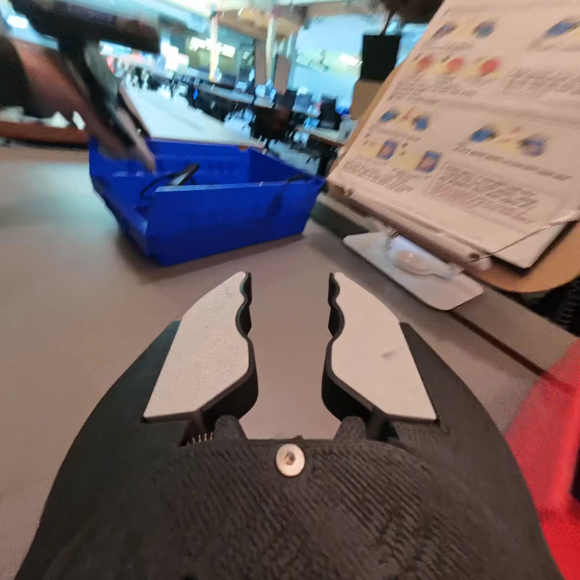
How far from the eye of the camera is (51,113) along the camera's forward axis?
0.980ft

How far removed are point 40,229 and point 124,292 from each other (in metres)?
0.17

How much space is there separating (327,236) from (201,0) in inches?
278.22

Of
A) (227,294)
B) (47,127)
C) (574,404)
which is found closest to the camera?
(227,294)

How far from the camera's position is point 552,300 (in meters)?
1.29

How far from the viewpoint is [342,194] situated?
39.5 centimetres

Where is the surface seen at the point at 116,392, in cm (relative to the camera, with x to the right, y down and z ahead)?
(-4.8, 2.8, 6.7)

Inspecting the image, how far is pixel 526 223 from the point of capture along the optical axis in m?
0.26

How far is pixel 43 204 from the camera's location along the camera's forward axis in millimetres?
361

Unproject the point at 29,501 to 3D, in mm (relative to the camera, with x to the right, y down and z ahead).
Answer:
(-142, 115, 132)

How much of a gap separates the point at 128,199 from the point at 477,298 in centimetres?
60.5

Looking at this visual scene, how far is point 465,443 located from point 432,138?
0.39 m

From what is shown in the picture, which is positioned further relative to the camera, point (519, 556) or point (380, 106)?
point (380, 106)

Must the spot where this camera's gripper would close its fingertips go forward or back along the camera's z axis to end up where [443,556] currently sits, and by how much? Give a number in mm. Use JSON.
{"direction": "back", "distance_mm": 106}

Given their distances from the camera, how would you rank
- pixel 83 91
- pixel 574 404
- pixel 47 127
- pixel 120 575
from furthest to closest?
pixel 47 127, pixel 83 91, pixel 574 404, pixel 120 575

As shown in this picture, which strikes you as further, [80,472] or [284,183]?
[284,183]

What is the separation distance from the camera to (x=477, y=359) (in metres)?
0.30

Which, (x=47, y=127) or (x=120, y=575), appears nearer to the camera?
(x=120, y=575)

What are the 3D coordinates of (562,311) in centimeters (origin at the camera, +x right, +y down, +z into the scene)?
(130.0, 10.1, 115.9)

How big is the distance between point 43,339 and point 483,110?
1.717ft

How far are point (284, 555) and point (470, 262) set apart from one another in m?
0.33

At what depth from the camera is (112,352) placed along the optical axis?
0.21 metres

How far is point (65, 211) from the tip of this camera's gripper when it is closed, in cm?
41.2

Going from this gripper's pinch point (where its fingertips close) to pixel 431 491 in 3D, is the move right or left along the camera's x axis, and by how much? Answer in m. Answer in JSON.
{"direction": "right", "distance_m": 0.026}

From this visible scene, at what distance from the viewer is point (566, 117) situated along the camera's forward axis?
0.26 meters

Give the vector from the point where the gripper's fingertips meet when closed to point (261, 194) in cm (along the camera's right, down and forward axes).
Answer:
(-3.9, -12.3, 18.8)

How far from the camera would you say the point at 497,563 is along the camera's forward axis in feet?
0.12
